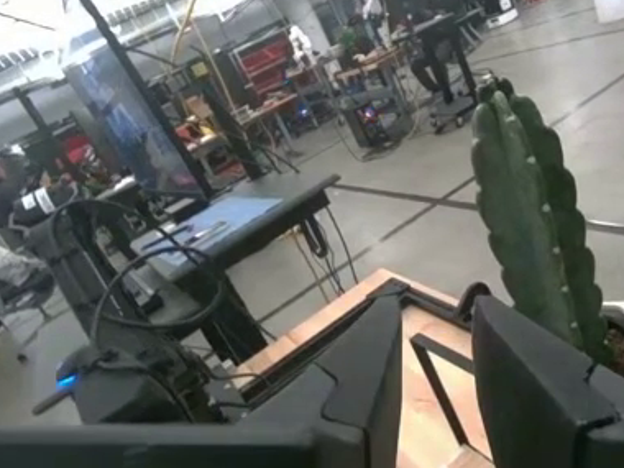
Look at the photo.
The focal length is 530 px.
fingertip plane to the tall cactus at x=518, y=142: 25.4 centimetres.
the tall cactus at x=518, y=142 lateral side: Right.
